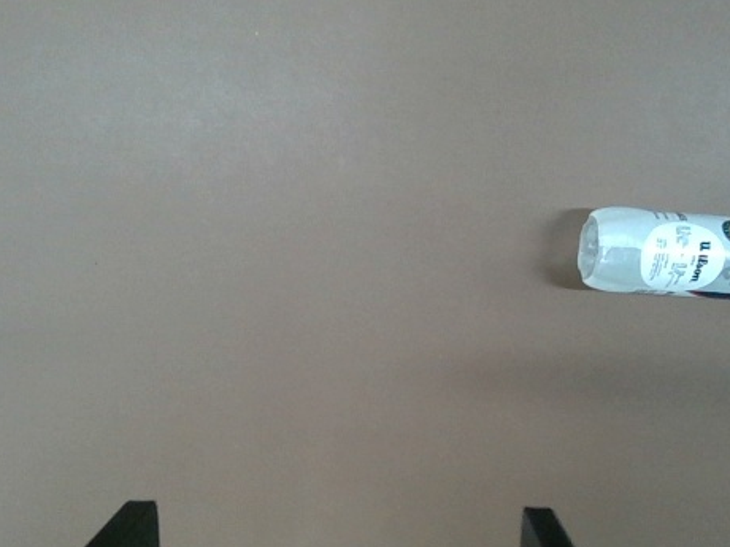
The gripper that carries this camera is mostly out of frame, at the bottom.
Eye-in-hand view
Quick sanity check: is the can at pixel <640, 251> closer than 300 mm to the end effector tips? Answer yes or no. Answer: No
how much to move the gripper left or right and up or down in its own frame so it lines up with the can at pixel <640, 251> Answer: Right: 228 mm; up: 80 mm
